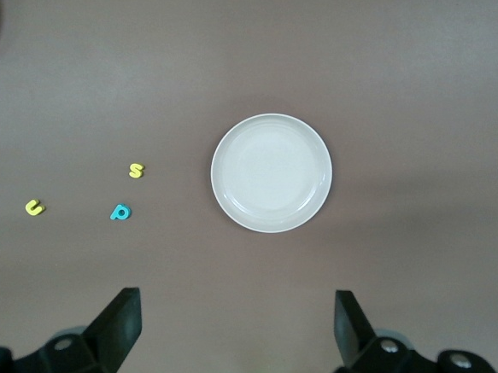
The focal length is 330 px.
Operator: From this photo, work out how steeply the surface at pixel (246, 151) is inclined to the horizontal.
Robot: Approximately 3°
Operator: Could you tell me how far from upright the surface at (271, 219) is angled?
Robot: Approximately 68°
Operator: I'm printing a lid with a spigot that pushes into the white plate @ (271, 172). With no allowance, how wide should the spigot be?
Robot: Approximately 0.19m
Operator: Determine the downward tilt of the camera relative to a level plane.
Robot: Approximately 79°
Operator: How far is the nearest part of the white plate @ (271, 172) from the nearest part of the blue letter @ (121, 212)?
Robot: Approximately 0.15m
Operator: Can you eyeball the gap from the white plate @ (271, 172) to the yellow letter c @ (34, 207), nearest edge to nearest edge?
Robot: Approximately 0.29m
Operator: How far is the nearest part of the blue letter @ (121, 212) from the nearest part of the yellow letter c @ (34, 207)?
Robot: Approximately 0.11m
